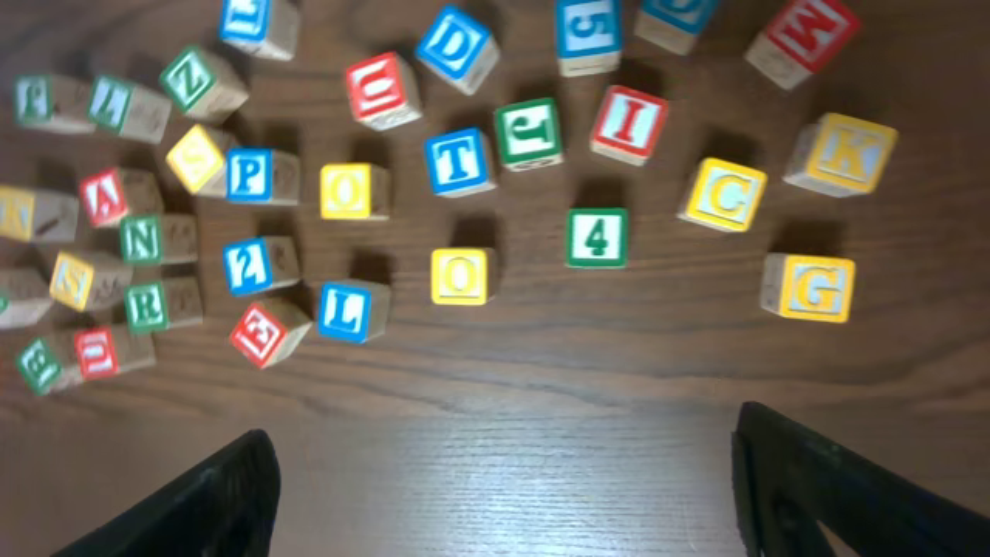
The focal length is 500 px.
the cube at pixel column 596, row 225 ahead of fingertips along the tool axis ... 172 mm
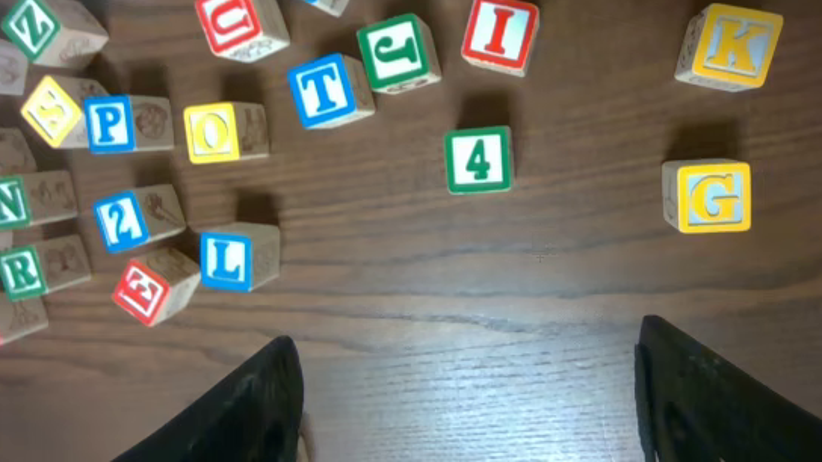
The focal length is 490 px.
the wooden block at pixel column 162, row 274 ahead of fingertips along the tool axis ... 157 mm
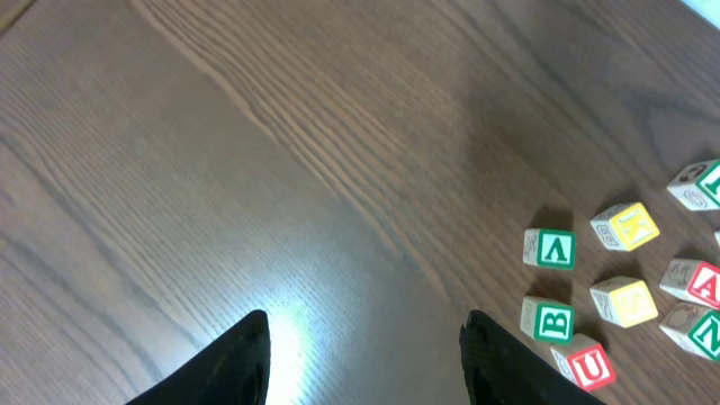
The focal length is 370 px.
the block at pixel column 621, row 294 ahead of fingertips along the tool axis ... 159 mm
